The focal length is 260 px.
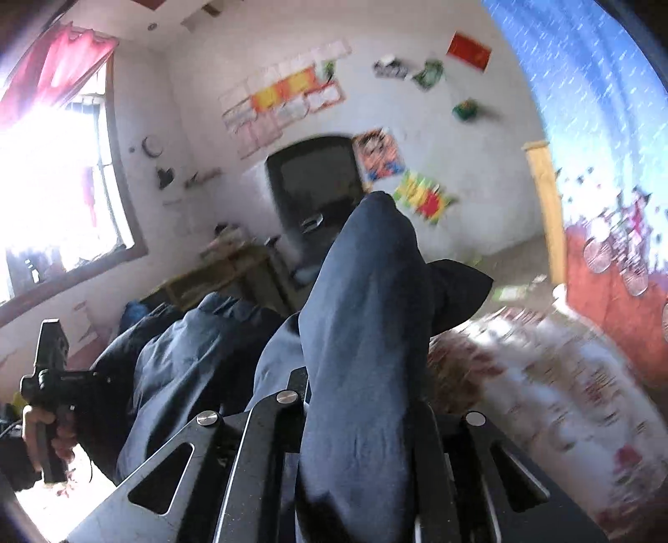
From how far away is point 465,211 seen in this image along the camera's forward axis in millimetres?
1646

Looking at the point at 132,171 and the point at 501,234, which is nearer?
the point at 132,171

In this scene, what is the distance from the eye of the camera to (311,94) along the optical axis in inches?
61.68

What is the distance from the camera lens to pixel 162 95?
1.48 metres

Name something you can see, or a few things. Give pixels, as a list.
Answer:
- navy garment (367, 334)

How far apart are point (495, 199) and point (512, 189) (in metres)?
0.18

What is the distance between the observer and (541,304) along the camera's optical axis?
0.91 metres

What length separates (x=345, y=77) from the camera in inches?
58.20

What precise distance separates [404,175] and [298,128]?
863mm

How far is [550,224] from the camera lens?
889 millimetres

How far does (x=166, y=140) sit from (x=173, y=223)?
800mm

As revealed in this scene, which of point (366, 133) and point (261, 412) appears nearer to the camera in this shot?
point (261, 412)

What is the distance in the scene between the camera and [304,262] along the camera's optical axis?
3.700 ft

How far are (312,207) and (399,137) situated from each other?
1.06 m

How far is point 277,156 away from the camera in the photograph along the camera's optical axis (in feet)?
2.87

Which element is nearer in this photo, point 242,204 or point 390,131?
point 390,131

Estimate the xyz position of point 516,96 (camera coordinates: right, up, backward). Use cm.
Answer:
(142.8, 146.3, -123.3)

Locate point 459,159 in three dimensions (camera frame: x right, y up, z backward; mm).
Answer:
(889, 876, -1539)
